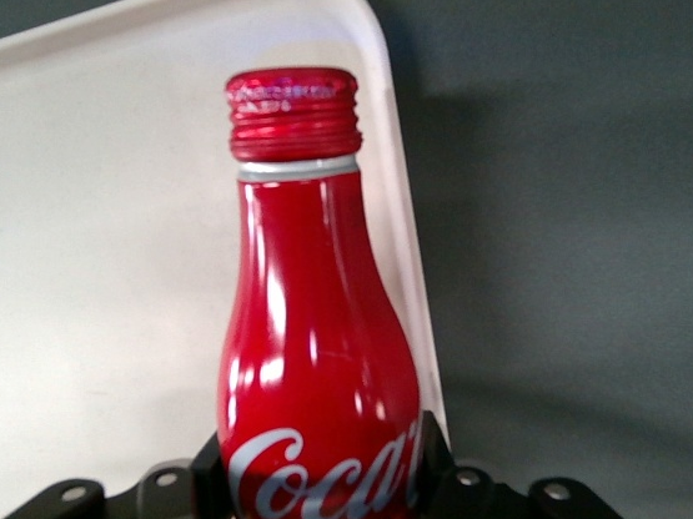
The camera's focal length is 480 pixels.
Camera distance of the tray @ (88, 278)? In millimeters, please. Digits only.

196

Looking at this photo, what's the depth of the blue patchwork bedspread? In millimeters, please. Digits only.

Not in this picture

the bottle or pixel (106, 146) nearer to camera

bottle

